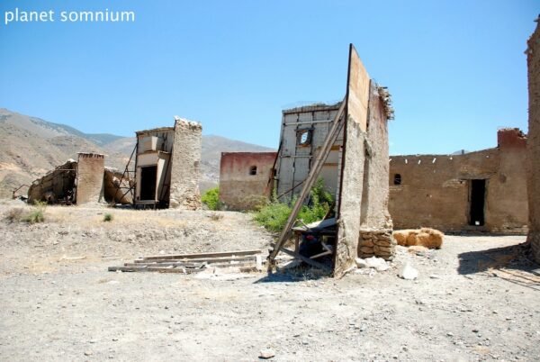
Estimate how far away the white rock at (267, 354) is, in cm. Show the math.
Edges: (259, 354), (275, 354)
Physical size ≈ 16.5 cm
Size in pixels = 275 - 259 = 16 px
Focal length ≈ 380 px
Distance = focal length · physical size / size in pixels = 380 · 16.5 / 16 = 391.9 cm
